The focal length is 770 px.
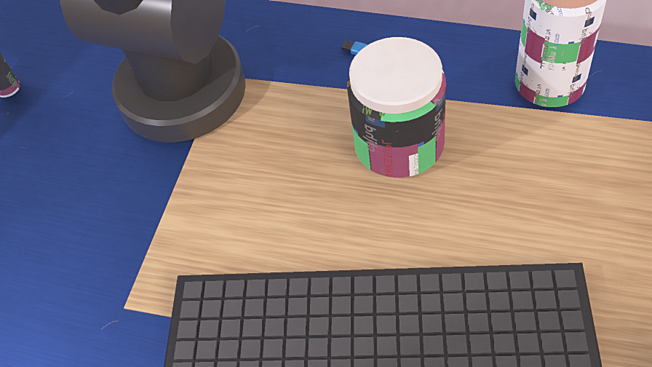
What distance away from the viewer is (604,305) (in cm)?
65.2

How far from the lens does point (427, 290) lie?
0.659 meters

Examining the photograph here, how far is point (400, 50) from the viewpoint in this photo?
2.286ft

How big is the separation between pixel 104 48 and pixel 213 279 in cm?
36.2

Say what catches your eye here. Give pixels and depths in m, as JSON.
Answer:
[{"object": "jar", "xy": [397, 106], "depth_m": 0.664}, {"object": "keyboard", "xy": [386, 318], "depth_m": 0.648}]

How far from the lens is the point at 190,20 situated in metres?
0.707

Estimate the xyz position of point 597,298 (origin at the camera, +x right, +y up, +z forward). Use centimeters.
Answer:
(23.1, -9.8, 65.6)

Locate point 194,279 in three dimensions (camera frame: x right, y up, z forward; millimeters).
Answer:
(-118, -87, 694)

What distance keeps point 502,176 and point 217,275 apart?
11.20 inches

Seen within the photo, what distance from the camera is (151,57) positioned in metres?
0.743

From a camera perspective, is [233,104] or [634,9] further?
[634,9]

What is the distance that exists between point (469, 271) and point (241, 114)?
0.993 feet

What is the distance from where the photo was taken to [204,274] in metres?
0.697

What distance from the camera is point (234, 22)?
906mm

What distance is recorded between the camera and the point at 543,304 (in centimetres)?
64.0

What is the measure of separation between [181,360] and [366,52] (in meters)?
0.315

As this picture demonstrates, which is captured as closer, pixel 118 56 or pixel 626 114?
pixel 626 114

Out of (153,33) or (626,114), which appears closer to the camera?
(153,33)
